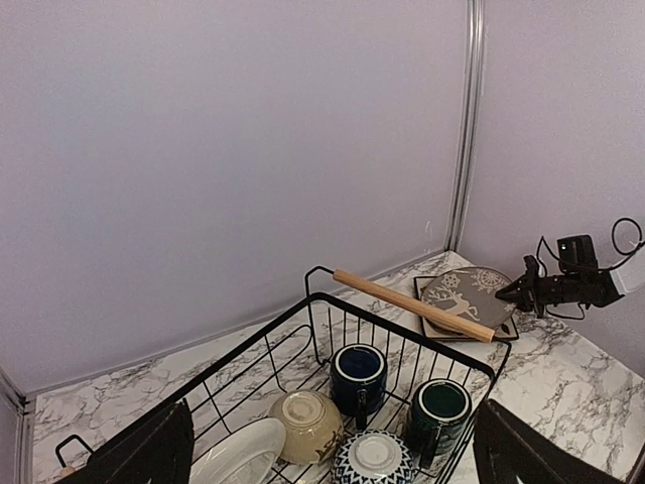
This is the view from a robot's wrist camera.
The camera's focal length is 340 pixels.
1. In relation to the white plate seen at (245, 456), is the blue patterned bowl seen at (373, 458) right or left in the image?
right
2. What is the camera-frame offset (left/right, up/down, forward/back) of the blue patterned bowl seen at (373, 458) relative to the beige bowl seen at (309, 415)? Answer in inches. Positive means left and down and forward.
[-3.2, 1.5, -1.9]
